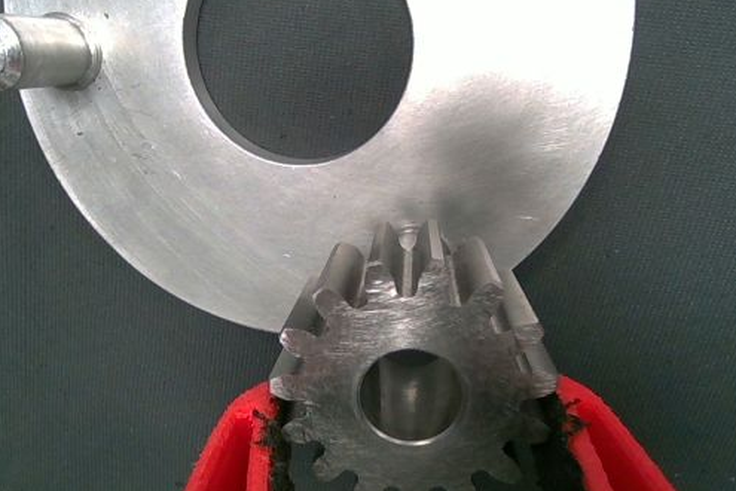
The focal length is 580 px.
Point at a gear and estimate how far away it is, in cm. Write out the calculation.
Pixel: (421, 383)
Edges: (302, 294), (520, 439)
Apparent span = sqrt((520 - 302)**2 + (439 - 294)**2) = 262 px
Real span ~ 4.0 cm
Depth = focal length * real span / apparent span = 580 * 4.0 / 262 = 8.9 cm
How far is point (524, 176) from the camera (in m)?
0.120
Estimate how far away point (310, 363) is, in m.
0.081
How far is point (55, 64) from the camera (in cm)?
11.4
